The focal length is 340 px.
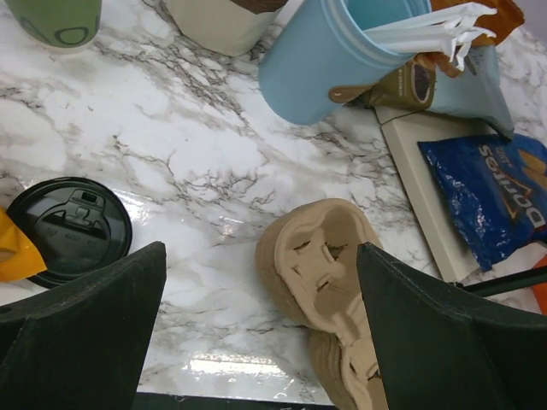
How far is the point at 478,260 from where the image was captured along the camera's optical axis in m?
0.42

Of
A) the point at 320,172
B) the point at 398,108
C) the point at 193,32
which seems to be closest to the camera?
the point at 193,32

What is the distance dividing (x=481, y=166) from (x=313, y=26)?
31.5 centimetres

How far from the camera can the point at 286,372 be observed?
1.165ft

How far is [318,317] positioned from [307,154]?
202 millimetres

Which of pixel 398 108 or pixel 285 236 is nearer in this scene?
pixel 285 236

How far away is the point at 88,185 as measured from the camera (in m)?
0.28

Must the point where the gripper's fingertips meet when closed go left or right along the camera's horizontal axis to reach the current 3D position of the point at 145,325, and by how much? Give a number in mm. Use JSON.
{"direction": "left", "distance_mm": 43}

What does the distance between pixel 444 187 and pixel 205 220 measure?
0.31 meters

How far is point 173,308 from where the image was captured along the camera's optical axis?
0.32m

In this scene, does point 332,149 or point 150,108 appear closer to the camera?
point 150,108

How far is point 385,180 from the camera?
1.477ft

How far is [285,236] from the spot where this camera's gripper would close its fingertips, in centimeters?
12.9

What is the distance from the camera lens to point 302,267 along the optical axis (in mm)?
323

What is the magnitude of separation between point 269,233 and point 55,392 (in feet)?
0.75

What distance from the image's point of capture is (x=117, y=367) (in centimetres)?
10.3

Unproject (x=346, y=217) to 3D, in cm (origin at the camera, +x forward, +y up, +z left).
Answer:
(31.2, -0.8, -6.6)

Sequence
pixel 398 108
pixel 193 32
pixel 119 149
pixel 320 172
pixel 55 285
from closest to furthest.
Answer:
pixel 55 285 < pixel 119 149 < pixel 193 32 < pixel 320 172 < pixel 398 108

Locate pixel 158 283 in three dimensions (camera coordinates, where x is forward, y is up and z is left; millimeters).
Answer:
(139, -31, 49)

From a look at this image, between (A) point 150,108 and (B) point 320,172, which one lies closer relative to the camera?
(A) point 150,108

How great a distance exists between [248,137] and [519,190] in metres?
0.38

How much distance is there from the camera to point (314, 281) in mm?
326

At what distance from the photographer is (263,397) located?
13.43 inches

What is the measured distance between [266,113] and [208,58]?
3.42 inches

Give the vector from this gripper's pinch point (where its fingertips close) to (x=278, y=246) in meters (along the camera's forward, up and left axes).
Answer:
(0.124, -0.012, -0.008)

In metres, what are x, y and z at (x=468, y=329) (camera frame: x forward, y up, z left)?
(0.065, -0.023, -0.038)

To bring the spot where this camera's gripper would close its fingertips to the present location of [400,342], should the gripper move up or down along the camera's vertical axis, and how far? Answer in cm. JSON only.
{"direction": "down", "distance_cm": 2.2}
